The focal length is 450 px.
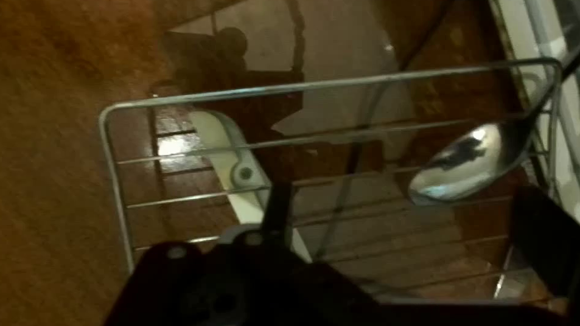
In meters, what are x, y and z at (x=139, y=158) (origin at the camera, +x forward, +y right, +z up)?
(0.245, -0.080, 0.003)

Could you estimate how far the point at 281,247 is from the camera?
0.116 metres

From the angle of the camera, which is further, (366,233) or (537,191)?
(366,233)

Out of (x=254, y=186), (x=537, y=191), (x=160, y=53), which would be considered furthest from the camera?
(x=160, y=53)

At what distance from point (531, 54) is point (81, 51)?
233mm

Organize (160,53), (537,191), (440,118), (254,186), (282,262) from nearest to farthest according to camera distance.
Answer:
(282,262) → (537,191) → (254,186) → (160,53) → (440,118)

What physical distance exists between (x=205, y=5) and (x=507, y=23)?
158 millimetres

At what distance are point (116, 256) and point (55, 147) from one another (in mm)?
67

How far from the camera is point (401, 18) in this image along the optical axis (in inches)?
9.74

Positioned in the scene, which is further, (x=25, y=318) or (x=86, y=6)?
(x=25, y=318)

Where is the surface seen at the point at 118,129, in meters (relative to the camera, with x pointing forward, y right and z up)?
(0.243, -0.091, 0.018)

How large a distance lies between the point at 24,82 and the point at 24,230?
0.078 metres

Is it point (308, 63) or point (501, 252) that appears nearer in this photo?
point (308, 63)

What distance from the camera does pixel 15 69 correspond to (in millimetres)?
234

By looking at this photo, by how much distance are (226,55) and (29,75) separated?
0.099 meters

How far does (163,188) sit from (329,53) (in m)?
0.119

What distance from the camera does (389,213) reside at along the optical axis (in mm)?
268

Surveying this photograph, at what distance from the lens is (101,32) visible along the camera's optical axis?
23.5cm

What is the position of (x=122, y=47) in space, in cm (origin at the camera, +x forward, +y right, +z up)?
(23.7, -8.7, 6.0)

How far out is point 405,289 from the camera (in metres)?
0.278

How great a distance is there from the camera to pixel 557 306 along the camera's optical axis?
0.284 meters

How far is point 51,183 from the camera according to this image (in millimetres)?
245

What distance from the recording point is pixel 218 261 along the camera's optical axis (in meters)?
0.118
